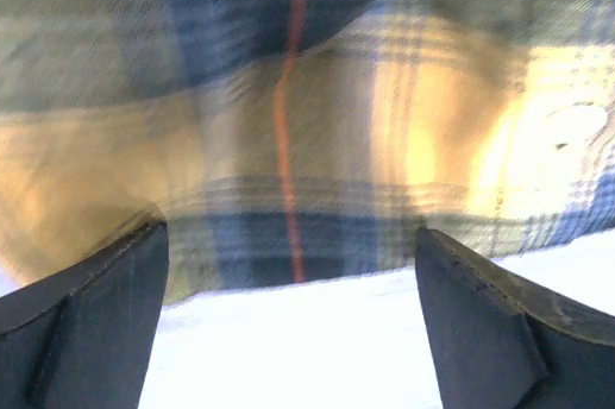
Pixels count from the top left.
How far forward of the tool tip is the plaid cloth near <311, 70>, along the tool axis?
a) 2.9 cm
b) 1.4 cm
b) 1.4 cm
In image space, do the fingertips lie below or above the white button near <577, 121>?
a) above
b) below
b) below
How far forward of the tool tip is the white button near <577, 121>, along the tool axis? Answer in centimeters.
0.8 cm
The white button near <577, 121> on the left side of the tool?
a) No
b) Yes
a) No
